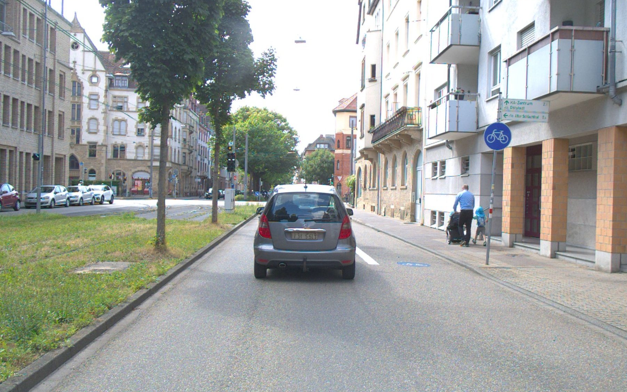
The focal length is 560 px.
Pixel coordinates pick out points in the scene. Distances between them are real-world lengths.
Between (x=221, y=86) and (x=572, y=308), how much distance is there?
594 inches

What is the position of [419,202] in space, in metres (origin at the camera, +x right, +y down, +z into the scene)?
(5.39, 0.31, 28.65)

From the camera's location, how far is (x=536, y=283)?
33.6ft

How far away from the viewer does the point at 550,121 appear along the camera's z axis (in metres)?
14.1

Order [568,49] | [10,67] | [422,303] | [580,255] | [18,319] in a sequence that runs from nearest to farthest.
[18,319], [422,303], [568,49], [580,255], [10,67]

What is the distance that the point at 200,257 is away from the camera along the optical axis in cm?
1250

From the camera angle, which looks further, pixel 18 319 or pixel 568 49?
pixel 568 49

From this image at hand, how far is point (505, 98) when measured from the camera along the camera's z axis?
14.3 metres

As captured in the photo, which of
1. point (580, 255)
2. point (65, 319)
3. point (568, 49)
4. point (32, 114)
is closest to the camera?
point (65, 319)

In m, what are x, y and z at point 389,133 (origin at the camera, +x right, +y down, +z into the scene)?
(4.38, -3.42, 32.08)

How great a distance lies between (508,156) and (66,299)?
13.8m

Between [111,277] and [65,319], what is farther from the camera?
[111,277]

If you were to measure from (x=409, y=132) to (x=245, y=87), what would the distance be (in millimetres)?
10441

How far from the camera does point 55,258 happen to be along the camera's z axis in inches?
447

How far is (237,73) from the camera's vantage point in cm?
1968

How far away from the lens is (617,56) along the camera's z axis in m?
11.2

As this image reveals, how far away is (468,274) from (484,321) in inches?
170

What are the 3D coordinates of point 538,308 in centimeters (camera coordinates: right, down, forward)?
(319, 151, 796)

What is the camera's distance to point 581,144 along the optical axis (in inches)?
602

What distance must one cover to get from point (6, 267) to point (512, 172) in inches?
517

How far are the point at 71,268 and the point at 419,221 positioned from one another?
70.5 ft

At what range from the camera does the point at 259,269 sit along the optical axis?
930 cm

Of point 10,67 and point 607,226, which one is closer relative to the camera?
point 607,226
